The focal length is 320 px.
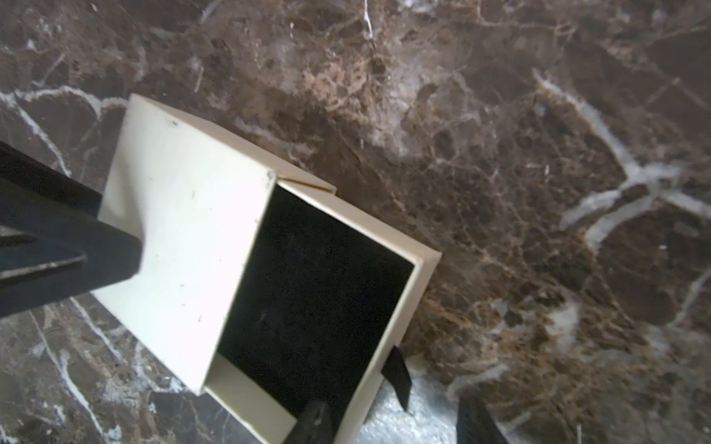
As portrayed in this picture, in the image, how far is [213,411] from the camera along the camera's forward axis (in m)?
0.164

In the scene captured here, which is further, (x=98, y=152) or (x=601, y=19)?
(x=98, y=152)

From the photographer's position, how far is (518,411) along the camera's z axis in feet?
0.334

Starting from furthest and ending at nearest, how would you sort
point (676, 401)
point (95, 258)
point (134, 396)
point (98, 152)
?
point (98, 152)
point (134, 396)
point (95, 258)
point (676, 401)

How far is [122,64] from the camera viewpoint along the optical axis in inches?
8.10

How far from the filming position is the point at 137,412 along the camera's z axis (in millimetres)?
189

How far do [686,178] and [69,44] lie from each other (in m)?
0.326

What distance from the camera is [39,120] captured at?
0.244 metres

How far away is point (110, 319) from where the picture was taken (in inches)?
7.98

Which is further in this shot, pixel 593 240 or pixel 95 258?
pixel 95 258

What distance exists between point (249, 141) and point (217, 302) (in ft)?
0.250

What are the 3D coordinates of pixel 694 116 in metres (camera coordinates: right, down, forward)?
(0.099, -0.029, 0.084)

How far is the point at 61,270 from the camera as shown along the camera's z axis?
12.1cm

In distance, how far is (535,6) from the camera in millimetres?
105

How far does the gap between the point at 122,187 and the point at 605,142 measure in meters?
0.176

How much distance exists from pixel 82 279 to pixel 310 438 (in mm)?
100

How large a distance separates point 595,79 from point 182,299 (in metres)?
0.156

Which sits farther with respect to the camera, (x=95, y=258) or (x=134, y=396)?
(x=134, y=396)

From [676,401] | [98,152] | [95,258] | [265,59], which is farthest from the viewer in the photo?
[98,152]

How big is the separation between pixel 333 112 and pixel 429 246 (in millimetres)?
67

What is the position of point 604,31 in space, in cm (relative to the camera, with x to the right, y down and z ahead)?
(7.9, -5.7, 9.5)

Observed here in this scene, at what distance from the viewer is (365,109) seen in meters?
0.133

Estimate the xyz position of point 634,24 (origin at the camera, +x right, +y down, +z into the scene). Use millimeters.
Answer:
(86, -57, 92)
